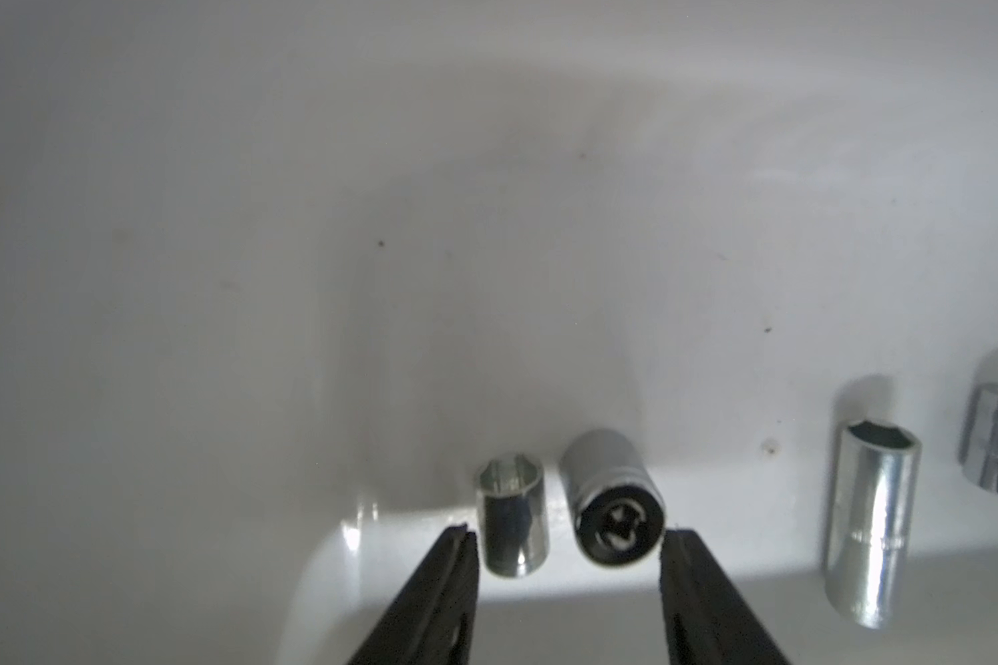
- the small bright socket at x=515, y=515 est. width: 1.5 cm
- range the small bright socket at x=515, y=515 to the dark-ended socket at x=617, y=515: 2.1 cm
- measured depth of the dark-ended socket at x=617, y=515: 9.2 cm
